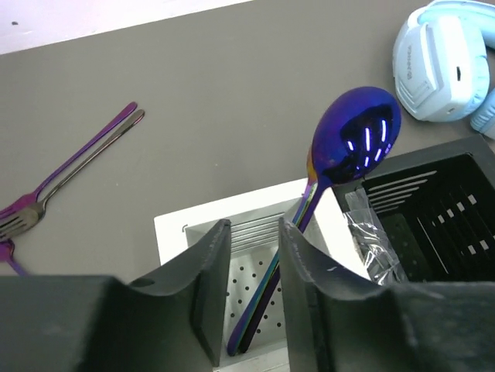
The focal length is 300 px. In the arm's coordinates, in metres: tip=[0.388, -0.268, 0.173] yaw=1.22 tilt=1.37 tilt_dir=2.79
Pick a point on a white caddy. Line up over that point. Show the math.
White caddy: at (174, 232)
Spot straight below the gripper: (255, 280)
Offset right in the picture ≈ -0.045 m
Offset up in the picture ≈ 0.005 m
Picture right, in the arm's axes = (cos(yaw), sin(yaw)) = (cos(1.22), sin(1.22)) = (0.344, 0.939)
Picture up, in the arm's axes = (-sin(yaw), cos(yaw)) = (-0.939, 0.344)
Move = offset right · picture right + offset up · picture up = -0.045 · (0.344, 0.939) + 0.005 · (-0.939, 0.344) = (-0.020, -0.041) m
Target = tip + move = (0.388, -0.268) + (-0.020, -0.041) = (0.368, -0.309) m
Distance to move = √((-0.020)² + (-0.041)²) = 0.046 m
Lined up before the move (within 0.02 m)? 0.046 ≥ 0.02, so no
